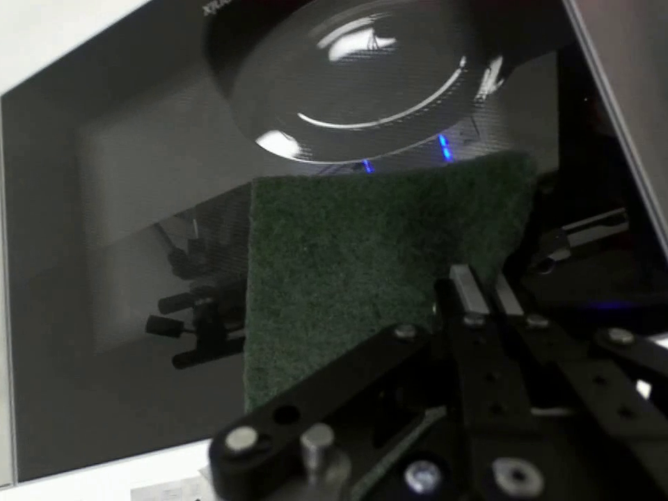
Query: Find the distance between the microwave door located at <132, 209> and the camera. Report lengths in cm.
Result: Approx. 26.0 cm
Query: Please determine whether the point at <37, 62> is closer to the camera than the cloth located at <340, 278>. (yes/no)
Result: No
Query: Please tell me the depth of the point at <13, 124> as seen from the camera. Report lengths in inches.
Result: Approx. 12.4 in
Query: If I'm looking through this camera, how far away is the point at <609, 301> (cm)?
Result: Approx. 15.0 cm
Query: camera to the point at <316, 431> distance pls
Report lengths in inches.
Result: Approx. 3.5 in
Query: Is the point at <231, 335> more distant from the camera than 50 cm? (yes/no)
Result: No
